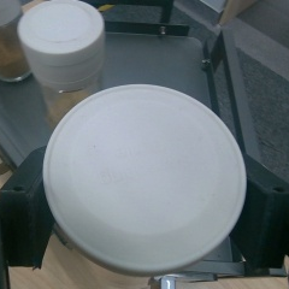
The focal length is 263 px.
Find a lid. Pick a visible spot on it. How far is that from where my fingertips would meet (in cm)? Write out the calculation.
Where the fingertips would meet: pixel (132, 160), depth ≈ 11.2 cm
Lid: pixel (145, 177), depth ≈ 8.1 cm
Forward = object depth − fingertip depth = 8.1 − 11.2 = -3.1 cm
Right of the fingertips ≈ 0.2 cm
Down from the fingertips ≈ 0.4 cm
Distance = √(forward² + right² + down²) = √((-3.1)² + 0.2² + 0.4²) = 3.1 cm
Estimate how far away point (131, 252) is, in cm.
7.2
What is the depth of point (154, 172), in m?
0.082
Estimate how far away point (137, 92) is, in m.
0.097
